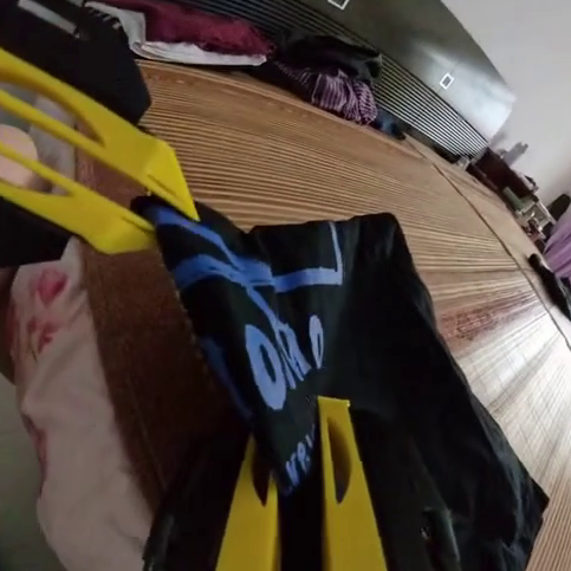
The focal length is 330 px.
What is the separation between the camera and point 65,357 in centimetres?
22.9

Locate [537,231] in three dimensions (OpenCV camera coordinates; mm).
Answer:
(2417, -653, 2717)

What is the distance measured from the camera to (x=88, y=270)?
0.27 meters

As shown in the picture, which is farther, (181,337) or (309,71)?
(309,71)

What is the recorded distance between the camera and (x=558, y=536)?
0.31 m

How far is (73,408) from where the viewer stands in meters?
0.21

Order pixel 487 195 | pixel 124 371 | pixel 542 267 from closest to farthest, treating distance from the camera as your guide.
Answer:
pixel 124 371 < pixel 542 267 < pixel 487 195

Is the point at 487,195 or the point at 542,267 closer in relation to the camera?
the point at 542,267

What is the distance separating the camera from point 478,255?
0.81m

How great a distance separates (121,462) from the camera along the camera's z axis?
0.18 meters

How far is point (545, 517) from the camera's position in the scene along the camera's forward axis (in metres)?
0.32

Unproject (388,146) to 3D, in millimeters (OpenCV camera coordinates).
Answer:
(320, -458, 1016)

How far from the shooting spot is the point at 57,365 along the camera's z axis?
22.8cm

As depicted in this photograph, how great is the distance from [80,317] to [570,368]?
116.2 centimetres

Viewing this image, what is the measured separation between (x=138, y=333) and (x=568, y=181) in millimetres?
5259

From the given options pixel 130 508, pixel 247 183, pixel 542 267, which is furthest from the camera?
pixel 542 267

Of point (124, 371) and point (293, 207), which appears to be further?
point (293, 207)

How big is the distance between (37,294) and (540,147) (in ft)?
12.64

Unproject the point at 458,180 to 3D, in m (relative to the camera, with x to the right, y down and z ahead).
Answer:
(0.813, -0.539, 1.468)

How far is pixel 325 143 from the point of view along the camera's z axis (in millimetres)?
719

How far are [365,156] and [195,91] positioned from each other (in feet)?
1.41

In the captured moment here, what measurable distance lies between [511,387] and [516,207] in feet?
7.69

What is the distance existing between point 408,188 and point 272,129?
0.40 m
